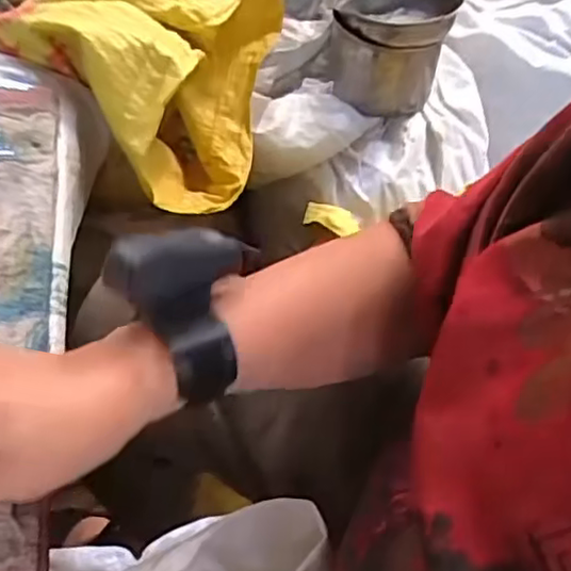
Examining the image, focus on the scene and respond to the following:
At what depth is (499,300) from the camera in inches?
11.11

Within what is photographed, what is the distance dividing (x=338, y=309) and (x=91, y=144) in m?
0.34

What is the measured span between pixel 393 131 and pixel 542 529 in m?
0.69

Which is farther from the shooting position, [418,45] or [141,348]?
[418,45]

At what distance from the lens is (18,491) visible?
31.7 cm

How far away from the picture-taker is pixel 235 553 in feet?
1.38

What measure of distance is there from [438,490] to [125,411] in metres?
0.15

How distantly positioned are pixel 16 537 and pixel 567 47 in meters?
1.04

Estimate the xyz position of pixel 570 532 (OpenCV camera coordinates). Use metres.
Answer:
(0.098, 0.085, 0.230)

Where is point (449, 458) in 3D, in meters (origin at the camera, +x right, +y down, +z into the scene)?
(0.066, 0.071, 0.273)

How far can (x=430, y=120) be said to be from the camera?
0.89 metres

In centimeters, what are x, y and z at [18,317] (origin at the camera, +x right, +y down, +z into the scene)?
(-17.1, 2.2, 43.7)

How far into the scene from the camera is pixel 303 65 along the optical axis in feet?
3.06

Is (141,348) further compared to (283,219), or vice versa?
(283,219)

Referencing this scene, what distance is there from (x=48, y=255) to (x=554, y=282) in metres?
0.34

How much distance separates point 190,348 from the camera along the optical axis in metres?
0.35

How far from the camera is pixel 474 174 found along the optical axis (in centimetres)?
87.5

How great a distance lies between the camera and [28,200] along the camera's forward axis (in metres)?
0.50

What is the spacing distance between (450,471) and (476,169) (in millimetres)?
669

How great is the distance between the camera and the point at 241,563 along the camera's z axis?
42.4cm
